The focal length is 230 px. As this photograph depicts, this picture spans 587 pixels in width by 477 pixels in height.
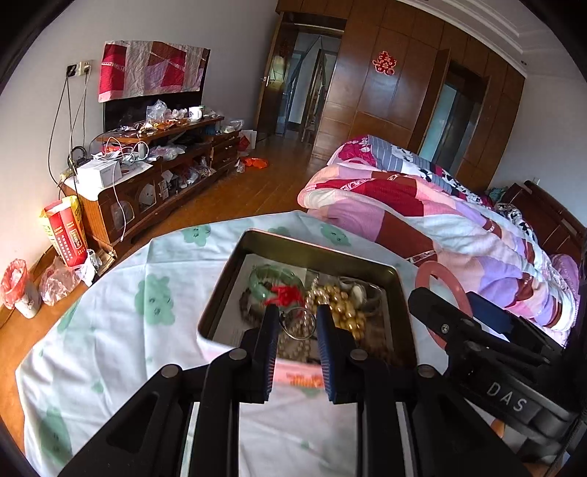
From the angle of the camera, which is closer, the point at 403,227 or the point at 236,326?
the point at 236,326

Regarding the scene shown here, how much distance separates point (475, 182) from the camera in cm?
224.6

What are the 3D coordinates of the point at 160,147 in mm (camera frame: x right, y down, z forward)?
(-766, -595, 1003)

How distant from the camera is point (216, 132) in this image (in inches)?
56.18

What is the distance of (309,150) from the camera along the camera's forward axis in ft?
10.267

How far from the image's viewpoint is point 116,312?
171 mm

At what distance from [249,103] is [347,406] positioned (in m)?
2.971

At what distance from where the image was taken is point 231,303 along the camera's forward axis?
22.4 cm

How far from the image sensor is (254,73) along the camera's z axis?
203.0 cm

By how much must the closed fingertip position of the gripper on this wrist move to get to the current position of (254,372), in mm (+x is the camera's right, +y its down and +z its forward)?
(-14, 5, -63)

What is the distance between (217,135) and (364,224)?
1.395m

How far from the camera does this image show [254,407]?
155 mm

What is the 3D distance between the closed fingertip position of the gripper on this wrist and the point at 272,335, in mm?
45

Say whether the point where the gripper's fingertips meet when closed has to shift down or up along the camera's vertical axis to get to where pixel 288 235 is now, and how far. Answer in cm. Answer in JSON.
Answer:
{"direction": "up", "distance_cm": 6.1}

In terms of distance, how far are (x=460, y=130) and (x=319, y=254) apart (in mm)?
3485

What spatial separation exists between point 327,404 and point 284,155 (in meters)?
2.816

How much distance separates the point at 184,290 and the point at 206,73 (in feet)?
6.668

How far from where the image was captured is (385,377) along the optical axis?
0.064 m

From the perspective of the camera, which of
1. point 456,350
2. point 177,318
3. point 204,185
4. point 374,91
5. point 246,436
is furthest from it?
point 374,91

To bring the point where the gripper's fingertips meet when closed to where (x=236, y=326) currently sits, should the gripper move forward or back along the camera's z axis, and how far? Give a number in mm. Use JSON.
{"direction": "forward", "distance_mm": 77}

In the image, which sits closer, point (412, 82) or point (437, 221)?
point (437, 221)

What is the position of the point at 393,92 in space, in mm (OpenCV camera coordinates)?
(1194, -1960, 2050)

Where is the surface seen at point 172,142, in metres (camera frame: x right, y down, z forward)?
(-0.815, -0.733, 1.204)

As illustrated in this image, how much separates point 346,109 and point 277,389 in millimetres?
2993

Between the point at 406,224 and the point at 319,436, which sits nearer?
the point at 319,436

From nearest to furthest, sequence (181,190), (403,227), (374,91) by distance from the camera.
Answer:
(403,227), (181,190), (374,91)

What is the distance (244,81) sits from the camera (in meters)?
1.944
